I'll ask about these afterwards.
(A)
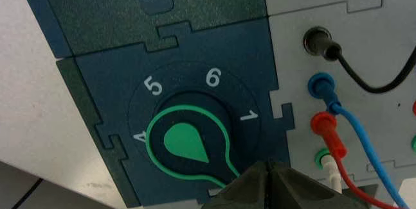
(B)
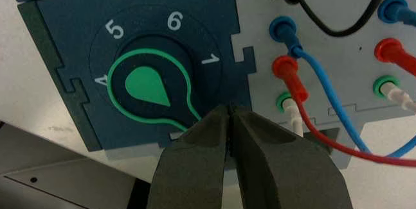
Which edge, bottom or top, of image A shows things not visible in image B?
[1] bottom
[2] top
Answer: 2
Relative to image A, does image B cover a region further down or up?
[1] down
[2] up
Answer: 1
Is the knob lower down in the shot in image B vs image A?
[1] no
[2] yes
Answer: 1
